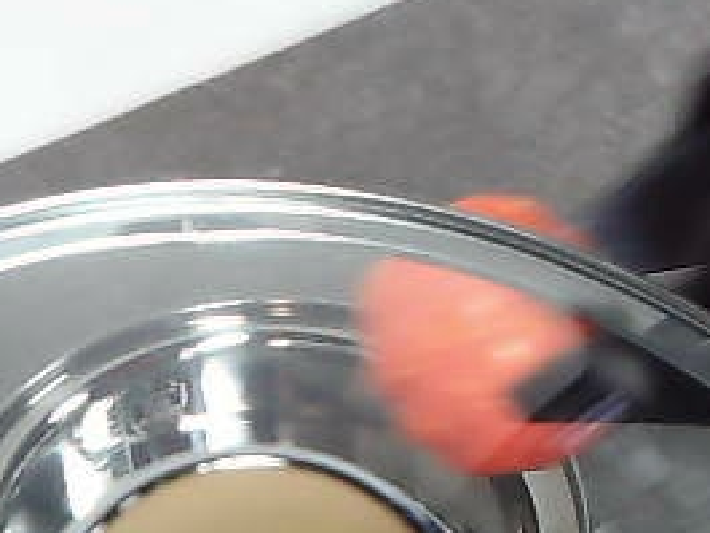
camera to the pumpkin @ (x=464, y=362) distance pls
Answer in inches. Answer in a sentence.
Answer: The distance from the camera to the pumpkin @ (x=464, y=362) is 8.7 in.
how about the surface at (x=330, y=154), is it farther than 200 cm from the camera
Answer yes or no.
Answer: No.
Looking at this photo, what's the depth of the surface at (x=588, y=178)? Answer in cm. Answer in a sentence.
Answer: The z-distance from the camera to the surface at (x=588, y=178) is 83.6 cm.
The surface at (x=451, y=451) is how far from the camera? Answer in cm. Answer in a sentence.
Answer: The camera is separated from the surface at (x=451, y=451) by 23.1 cm.
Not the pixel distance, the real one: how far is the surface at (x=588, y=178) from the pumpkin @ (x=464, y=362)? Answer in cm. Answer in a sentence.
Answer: The distance separating the surface at (x=588, y=178) and the pumpkin @ (x=464, y=362) is roughly 63.4 cm.
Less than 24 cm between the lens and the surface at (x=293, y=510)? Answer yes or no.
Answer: Yes.
